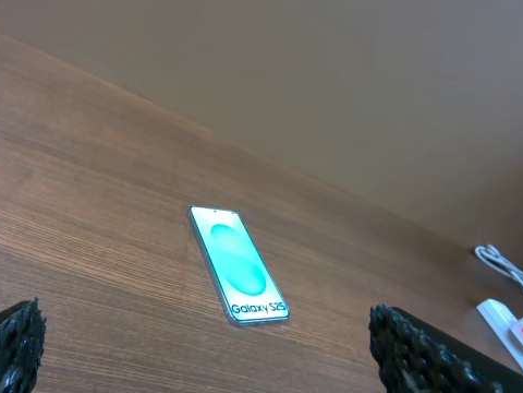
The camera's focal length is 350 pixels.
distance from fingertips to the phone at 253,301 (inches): 10
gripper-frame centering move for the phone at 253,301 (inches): right 1, down 6
